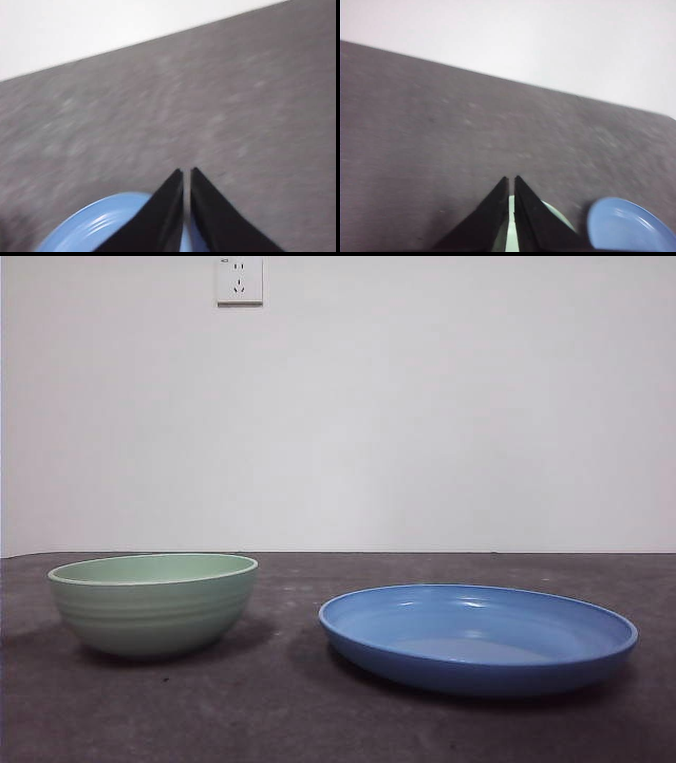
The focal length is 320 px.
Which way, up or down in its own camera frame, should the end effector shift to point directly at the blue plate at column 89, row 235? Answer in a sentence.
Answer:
Per the wrist feed, pointing the jaws at the blue plate at column 89, row 235 needs a move down.
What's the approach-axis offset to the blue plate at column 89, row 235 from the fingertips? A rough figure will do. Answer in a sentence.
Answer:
The along-axis distance from the fingertips to the blue plate at column 89, row 235 works out to 19 centimetres.
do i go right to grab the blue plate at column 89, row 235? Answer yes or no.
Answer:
no
